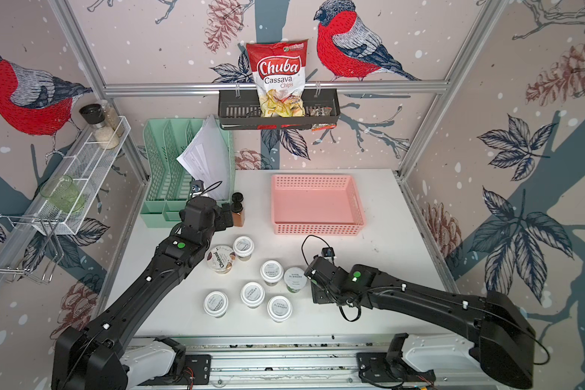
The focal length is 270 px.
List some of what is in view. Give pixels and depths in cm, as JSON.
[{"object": "red Chuba cassava chips bag", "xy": [279, 97], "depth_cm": 86.9}, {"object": "brown foil-lid yogurt cup", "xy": [221, 259], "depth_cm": 91.3}, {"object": "pink plastic basket", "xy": [304, 204], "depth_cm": 113.5}, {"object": "green plastic file organizer", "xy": [166, 177], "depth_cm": 123.2}]
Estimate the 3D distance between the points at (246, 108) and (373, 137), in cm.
57.5
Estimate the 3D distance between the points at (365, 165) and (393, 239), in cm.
38.5
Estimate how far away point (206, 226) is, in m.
0.615
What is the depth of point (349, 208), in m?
1.104
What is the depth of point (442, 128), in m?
1.019
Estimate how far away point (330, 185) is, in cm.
116.2
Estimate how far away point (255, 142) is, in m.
1.171
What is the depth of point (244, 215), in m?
1.096
